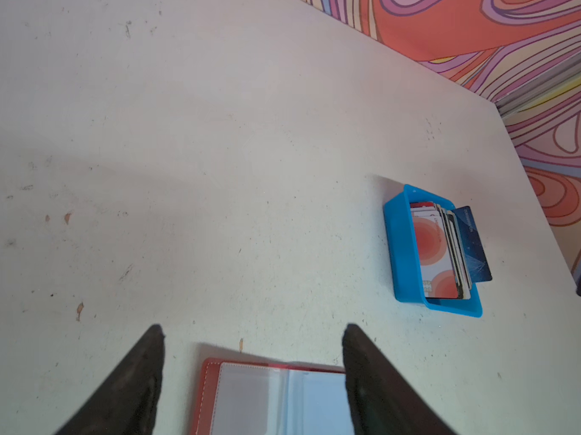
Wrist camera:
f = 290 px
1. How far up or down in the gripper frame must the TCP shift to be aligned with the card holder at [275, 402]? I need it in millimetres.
153 millimetres down.
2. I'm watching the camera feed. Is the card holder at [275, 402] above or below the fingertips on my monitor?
Below.
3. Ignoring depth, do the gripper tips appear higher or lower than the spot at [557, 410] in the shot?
Higher.
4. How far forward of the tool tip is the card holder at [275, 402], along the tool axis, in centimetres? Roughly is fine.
~6 centimetres.
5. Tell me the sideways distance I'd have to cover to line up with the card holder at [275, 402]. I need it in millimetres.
18 millimetres to the right.
